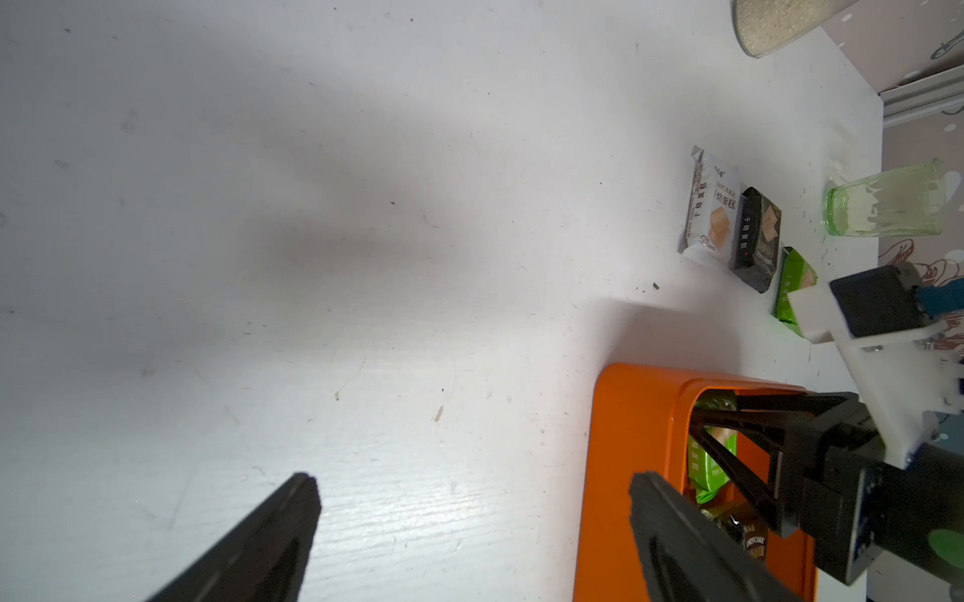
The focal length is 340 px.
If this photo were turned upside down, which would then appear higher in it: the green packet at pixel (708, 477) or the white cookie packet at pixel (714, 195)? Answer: the green packet
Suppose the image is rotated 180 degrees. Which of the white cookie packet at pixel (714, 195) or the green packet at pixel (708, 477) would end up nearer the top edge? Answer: the green packet
